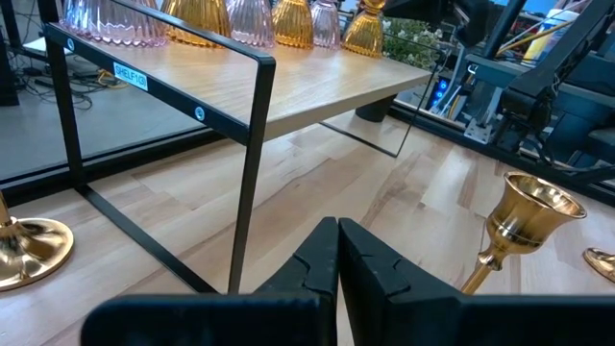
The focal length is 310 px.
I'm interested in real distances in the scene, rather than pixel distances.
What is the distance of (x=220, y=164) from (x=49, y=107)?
2113 millimetres

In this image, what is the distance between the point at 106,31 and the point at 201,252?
0.541 feet

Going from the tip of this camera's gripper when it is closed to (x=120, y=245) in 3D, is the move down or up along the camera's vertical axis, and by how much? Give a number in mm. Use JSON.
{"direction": "down", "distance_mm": 31}

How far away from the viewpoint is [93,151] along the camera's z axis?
0.31 m

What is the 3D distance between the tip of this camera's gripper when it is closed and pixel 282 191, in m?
0.20

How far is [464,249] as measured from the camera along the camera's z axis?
0.941ft

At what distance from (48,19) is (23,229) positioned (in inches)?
5.70

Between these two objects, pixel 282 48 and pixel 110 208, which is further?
pixel 282 48

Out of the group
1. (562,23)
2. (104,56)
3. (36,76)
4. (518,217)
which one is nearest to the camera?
(518,217)

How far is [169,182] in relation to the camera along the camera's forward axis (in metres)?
0.29

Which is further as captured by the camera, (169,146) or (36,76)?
(36,76)

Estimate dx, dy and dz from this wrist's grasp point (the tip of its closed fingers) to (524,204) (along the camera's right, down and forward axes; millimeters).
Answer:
(82, -7, 23)

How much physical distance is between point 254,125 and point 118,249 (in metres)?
0.15

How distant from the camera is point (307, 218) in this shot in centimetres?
28.1

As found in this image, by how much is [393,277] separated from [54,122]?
2.20 meters

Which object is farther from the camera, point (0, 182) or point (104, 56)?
point (0, 182)

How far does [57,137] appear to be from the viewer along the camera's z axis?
160.3cm

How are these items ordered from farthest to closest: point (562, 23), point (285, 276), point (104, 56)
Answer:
point (562, 23) → point (104, 56) → point (285, 276)

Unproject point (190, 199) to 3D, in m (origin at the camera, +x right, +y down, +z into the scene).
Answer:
(-0.105, 0.020, 0.273)

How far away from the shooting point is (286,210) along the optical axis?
283 mm

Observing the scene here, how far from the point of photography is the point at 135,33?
0.21 meters

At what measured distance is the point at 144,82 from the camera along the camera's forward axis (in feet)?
0.60

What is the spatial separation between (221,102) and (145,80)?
2.00 inches

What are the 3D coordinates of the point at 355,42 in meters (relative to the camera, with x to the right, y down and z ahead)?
(0.068, -0.203, 0.472)

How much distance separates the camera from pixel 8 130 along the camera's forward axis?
1576mm

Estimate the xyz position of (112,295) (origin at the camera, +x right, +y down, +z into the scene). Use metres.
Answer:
(-0.124, 0.075, 0.193)

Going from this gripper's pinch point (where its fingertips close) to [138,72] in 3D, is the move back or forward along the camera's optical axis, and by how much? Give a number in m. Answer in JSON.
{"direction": "forward", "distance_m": 0.073}
